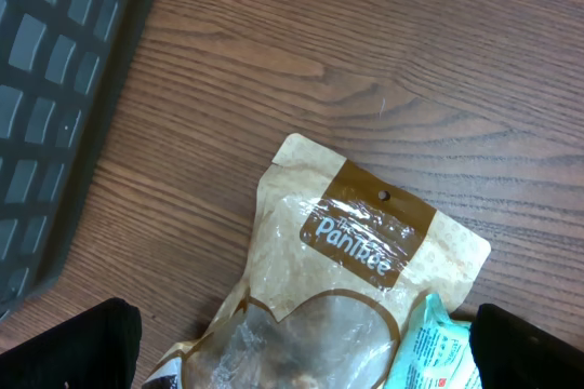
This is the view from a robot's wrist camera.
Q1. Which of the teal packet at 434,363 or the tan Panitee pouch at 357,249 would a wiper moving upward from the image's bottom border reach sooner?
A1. the teal packet

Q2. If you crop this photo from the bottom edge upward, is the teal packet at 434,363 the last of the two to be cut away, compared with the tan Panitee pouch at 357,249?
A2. no

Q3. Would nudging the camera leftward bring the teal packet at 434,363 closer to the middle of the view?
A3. no

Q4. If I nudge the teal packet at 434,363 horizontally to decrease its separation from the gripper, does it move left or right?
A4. left

